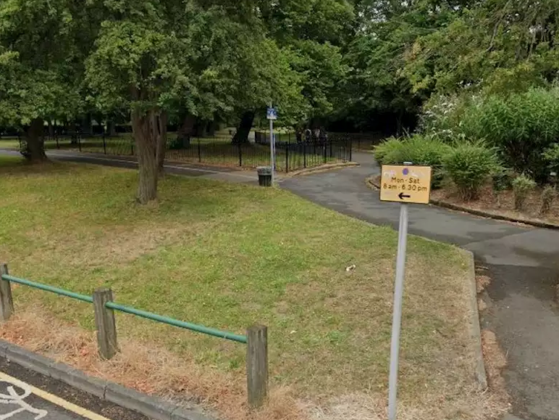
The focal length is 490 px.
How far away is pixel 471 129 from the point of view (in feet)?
49.7

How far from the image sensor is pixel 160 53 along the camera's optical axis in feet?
31.6

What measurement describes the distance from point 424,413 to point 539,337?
2499mm

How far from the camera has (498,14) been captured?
7135mm

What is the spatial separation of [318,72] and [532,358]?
22.6 metres

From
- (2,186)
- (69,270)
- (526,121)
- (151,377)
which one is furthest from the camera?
(2,186)

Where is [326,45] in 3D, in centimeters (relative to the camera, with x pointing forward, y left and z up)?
(2597, -250, 869)

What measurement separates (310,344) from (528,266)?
16.0 ft

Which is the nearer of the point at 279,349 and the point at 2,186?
the point at 279,349

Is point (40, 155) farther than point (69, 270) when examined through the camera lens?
Yes

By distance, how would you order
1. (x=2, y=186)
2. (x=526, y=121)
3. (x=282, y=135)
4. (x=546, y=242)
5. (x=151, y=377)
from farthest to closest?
(x=282, y=135)
(x=2, y=186)
(x=526, y=121)
(x=546, y=242)
(x=151, y=377)

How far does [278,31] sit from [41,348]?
20.6 m

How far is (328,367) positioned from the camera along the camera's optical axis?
4826 millimetres

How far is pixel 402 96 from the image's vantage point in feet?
102

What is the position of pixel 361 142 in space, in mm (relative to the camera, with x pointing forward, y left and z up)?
(36592, -6085, 5004)

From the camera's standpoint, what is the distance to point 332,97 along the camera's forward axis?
105ft

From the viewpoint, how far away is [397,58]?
28.7 feet

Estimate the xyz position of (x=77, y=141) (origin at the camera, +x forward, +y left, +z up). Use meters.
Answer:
(35.56, 14.74, 5.03)

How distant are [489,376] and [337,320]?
177 cm

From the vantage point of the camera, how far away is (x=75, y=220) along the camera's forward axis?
11671 millimetres

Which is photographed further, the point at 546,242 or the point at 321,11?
the point at 321,11

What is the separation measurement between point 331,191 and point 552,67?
947 centimetres

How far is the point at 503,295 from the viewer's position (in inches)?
280
